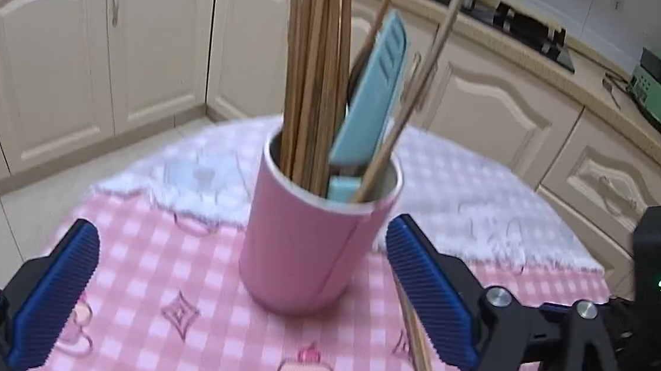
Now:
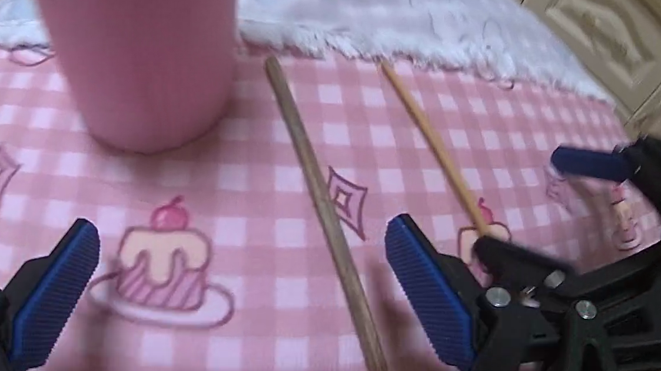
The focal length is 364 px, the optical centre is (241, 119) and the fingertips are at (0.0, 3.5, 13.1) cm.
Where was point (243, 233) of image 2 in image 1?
[352, 366]
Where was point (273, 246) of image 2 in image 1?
out of view
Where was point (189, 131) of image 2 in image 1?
[323, 304]
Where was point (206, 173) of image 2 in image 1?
[331, 330]
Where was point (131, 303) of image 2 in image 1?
out of view
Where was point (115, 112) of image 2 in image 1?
[287, 293]
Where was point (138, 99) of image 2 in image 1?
[310, 289]
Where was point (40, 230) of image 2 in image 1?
[220, 357]
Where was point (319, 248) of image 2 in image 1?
out of view
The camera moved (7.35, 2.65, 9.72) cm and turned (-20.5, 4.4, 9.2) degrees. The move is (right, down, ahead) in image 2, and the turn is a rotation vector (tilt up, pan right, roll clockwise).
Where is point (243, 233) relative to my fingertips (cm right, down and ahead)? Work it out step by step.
Same point in image 1: (352, 366)
Lens distortion: too large to triangulate
Estimated depth: about 13.9 cm
Right of the camera = (x - centre x) * depth / focal length = (243 - 241) * 13.9 / 364 = 0.1 cm
Down from the camera = (y - centre y) * depth / focal length = (233 - 119) * 13.9 / 364 = 4.4 cm
From the fingertips = (right, down, depth) - fingertips = (0.1, 4.4, 13.9) - (0.0, 3.5, 13.1) = (0.1, 0.9, 0.8) cm
Between the fingers? maybe
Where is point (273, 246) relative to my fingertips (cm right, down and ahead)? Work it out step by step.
Same point in image 1: out of view, so can't triangulate
Estimated depth: about 13.6 cm
Right of the camera: about 1.2 cm
Down from the camera: about 5.0 cm
From the fingertips = (right, down, depth) - fingertips = (1.2, 5.0, 13.6) - (0.0, 3.5, 13.1) = (1.2, 1.5, 0.5) cm
Between the fingers? maybe
